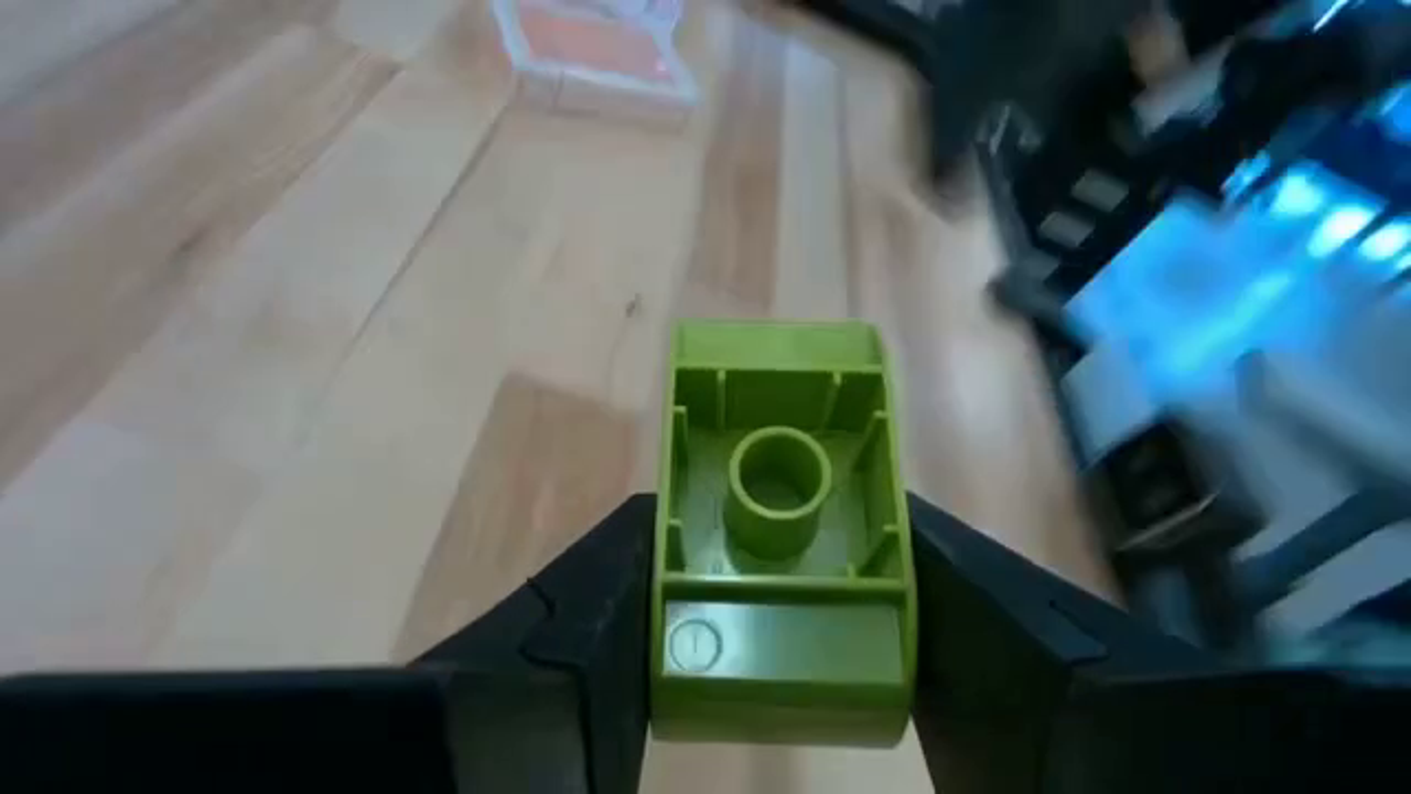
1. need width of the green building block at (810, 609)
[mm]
It measures about 32 millimeters.
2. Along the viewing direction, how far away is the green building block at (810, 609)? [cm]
About 8.8 centimeters from the camera.
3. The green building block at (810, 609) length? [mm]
My estimate is 58 millimeters.
